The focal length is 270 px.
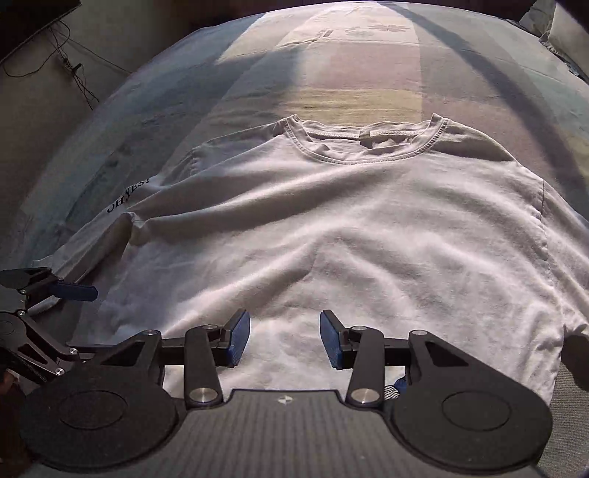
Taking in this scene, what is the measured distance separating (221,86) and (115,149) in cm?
26.9

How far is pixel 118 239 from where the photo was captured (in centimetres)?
30.2

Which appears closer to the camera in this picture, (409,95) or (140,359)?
(140,359)

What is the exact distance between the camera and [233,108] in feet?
1.324

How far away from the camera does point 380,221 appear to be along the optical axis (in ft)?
0.762

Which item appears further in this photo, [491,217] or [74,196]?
[74,196]

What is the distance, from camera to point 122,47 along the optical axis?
127.8 centimetres

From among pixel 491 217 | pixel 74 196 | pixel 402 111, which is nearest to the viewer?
pixel 491 217

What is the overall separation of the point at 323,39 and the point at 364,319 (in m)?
0.635

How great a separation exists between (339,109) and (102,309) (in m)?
0.396

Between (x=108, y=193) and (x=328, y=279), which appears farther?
(x=108, y=193)

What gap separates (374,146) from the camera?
28.1cm

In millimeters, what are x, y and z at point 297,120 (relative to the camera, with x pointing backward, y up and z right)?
(-340, 178, 17)

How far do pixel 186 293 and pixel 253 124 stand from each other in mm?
254

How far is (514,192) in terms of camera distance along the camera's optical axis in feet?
0.656

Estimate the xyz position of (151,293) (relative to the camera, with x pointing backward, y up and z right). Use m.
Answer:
(-0.263, -0.044, -0.141)

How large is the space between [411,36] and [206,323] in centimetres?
69.9

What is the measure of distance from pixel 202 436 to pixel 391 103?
1.289 ft

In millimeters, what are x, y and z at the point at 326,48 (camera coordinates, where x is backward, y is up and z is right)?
(-459, 431, 87)

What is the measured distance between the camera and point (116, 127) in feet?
1.881

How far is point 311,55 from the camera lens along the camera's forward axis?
45.2 cm

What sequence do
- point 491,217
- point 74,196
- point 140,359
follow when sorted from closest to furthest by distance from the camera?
point 140,359 → point 491,217 → point 74,196

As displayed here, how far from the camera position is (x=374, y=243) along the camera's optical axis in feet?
0.736
